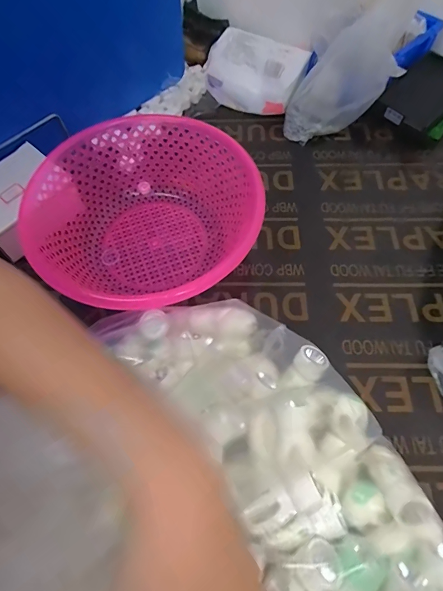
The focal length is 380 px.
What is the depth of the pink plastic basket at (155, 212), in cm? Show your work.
Edges: (18, 212), (265, 211)
Actual size: about 30.0 cm
Size in the image = sqrt((265 - 18)^2 + (212 - 211)^2) = 247 px
Depth = focal length * actual size / size in the image = 380 * 30.0 / 247 = 46.2 cm
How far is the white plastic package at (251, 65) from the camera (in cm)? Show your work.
Edges: (208, 56), (297, 85)
Actual size: about 15.3 cm
Size in the image = sqrt((297 - 208)^2 + (85 - 56)^2) = 94 px
Depth = focal length * actual size / size in the image = 380 * 15.3 / 94 = 61.9 cm
